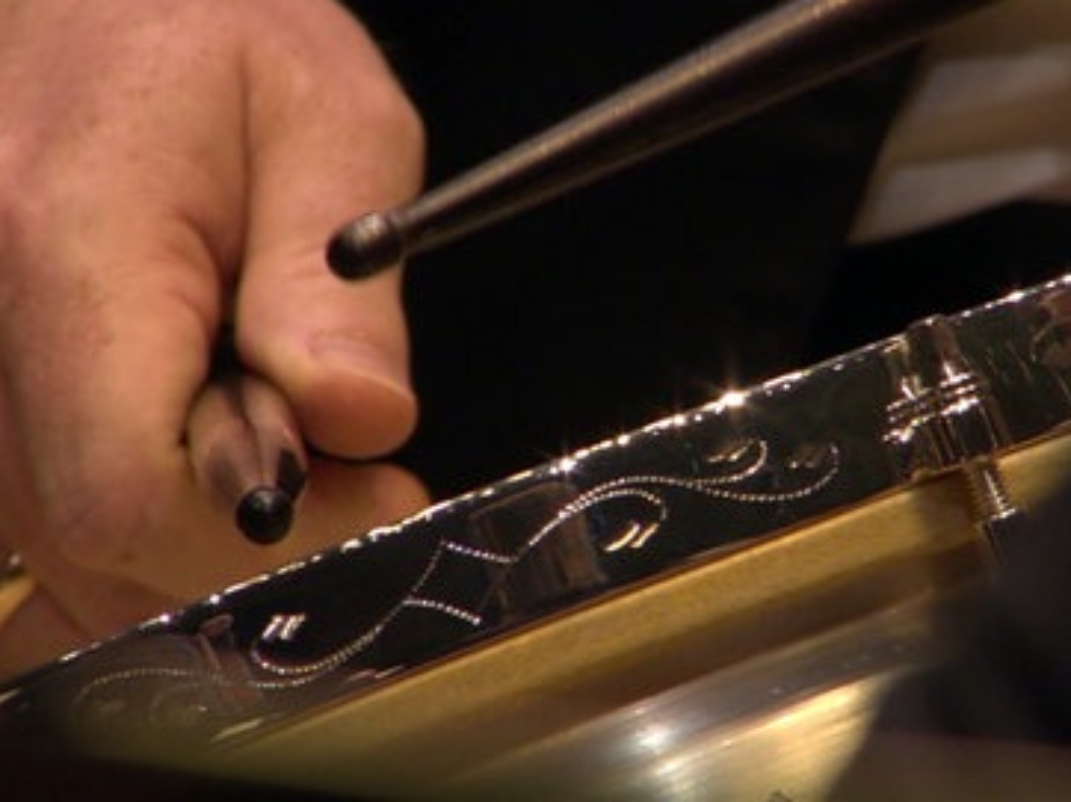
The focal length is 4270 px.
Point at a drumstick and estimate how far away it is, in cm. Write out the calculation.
Pixel: (247, 451)
Endpoints: (217, 359), (276, 540)
Apparent size = sqrt((276 - 217)**2 + (540 - 359)**2) = 190 px
True size ~ 2.8 cm
Depth = focal length * true size / apparent size = 4270 * 2.8 / 190 = 62.9 cm
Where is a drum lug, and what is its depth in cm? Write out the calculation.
Pixel: (951, 424)
Endpoints: (906, 332), (1007, 548)
Apparent size = sqrt((1007 - 906)**2 + (548 - 332)**2) = 238 px
True size ~ 3.2 cm
Depth = focal length * true size / apparent size = 4270 * 3.2 / 238 = 57.4 cm
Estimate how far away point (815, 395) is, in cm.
58.2
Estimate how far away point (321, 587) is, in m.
0.580
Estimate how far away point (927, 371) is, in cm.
58.2
